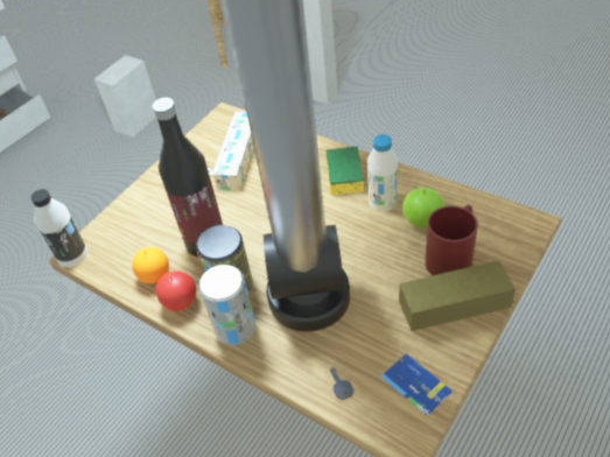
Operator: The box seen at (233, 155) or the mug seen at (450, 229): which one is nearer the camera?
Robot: the mug
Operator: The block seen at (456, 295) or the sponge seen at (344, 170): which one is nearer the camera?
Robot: the block
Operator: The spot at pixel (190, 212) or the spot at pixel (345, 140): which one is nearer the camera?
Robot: the spot at pixel (190, 212)
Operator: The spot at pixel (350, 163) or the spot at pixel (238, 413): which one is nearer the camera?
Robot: the spot at pixel (350, 163)
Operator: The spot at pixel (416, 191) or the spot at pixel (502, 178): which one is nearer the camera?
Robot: the spot at pixel (416, 191)
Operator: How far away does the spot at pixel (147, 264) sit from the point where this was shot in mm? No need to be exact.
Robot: 1063 mm
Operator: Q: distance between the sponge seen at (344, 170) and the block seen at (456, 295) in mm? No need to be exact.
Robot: 338 mm
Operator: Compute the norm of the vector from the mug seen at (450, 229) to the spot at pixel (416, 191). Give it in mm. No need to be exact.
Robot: 88 mm
